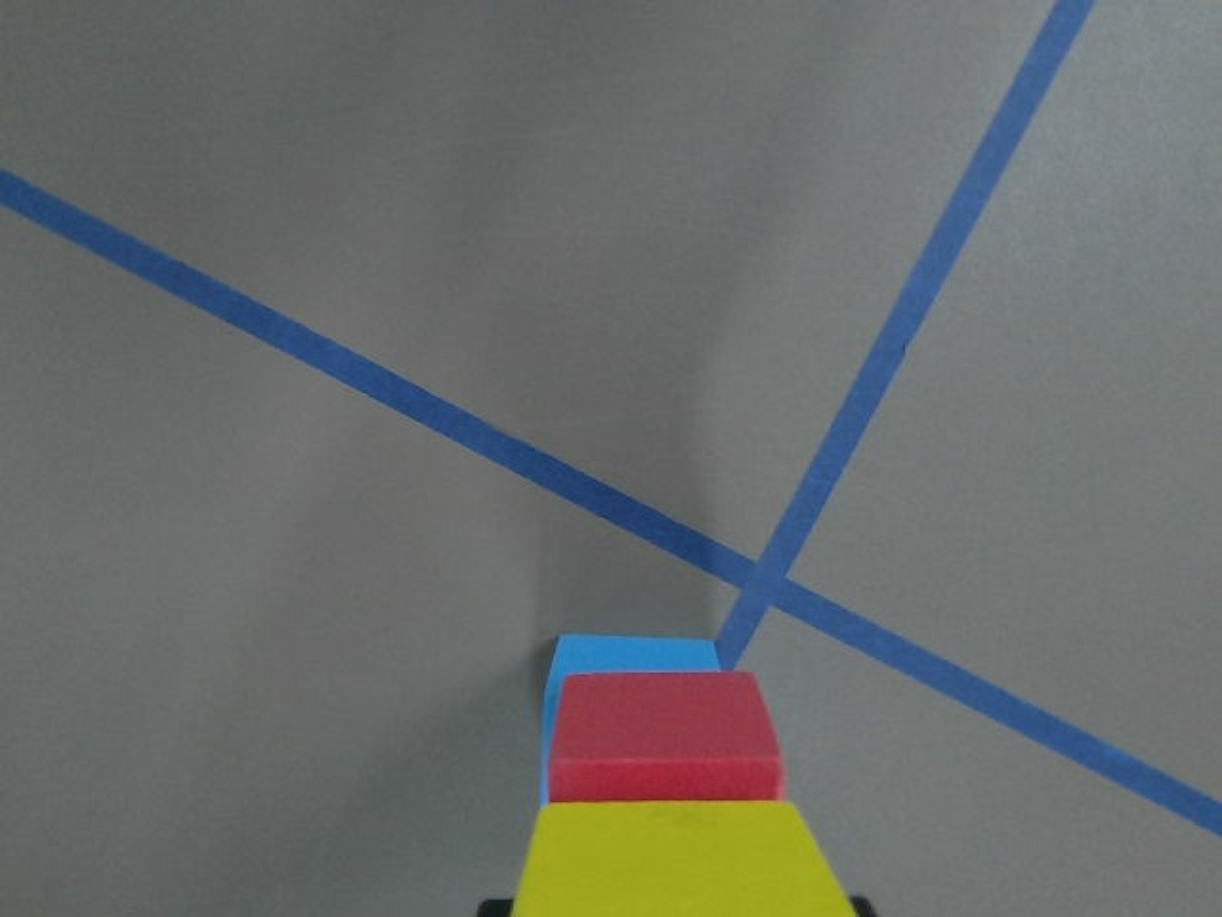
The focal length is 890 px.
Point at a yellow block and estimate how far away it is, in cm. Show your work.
Position in the image: (604, 858)
Edge pixels: (527, 858), (823, 858)
Apparent size = 823 - 527 = 296 px
Real size: about 4.9 cm
Depth = focal length * real size / apparent size = 890 * 4.9 / 296 = 14.7 cm
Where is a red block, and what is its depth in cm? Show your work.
Position in the image: (642, 736)
Edge pixels: (554, 737), (775, 735)
Apparent size = sqrt((775 - 554)^2 + (737 - 735)^2) = 221 px
Real size: about 4.8 cm
Depth = focal length * real size / apparent size = 890 * 4.8 / 221 = 19.3 cm
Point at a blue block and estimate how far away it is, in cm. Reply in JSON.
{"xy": [583, 654], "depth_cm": 26.7}
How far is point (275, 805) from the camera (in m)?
0.29
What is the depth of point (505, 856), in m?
0.29
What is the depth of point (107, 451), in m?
0.28
